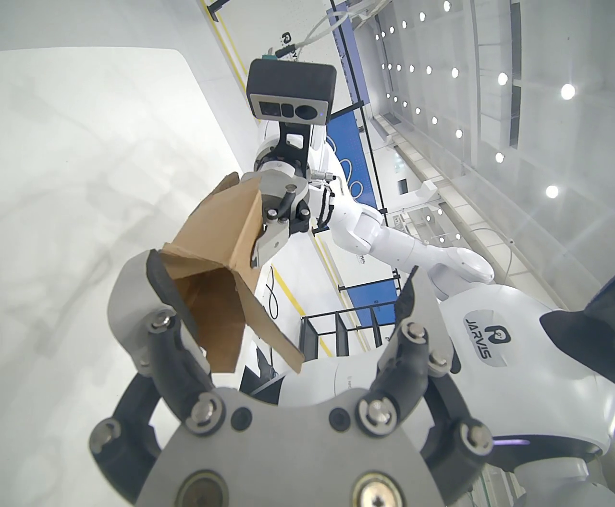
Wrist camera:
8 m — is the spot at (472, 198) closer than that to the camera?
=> yes
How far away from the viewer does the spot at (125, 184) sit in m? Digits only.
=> 0.33
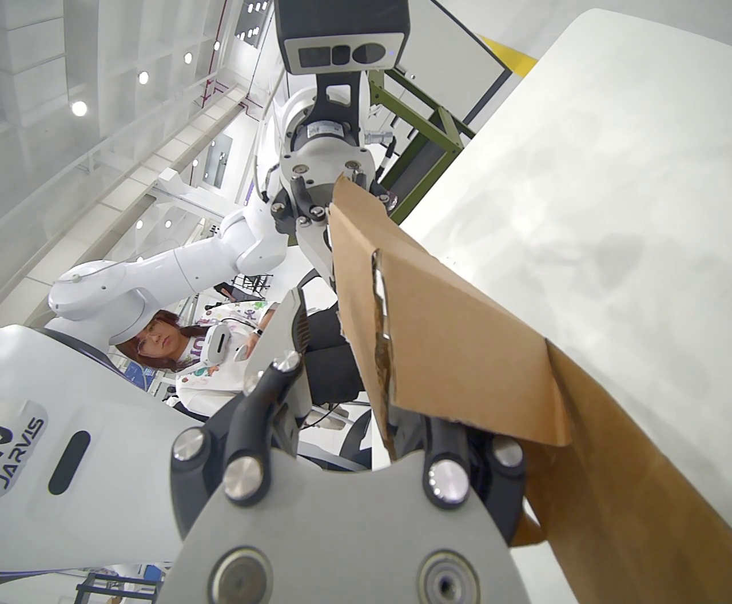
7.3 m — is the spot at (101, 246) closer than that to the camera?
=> yes
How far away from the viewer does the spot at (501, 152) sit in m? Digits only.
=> 0.39
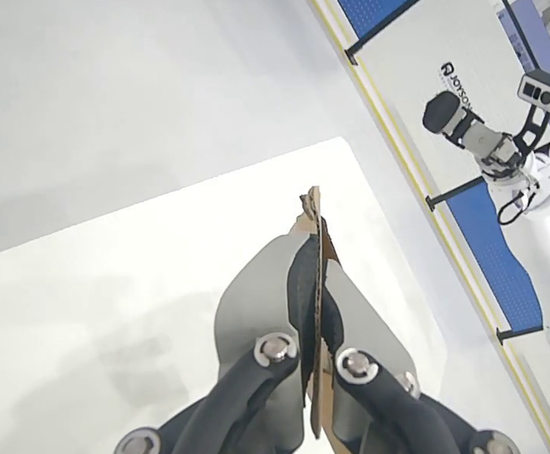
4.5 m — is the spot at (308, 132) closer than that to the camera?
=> yes
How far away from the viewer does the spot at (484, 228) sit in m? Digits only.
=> 3.02
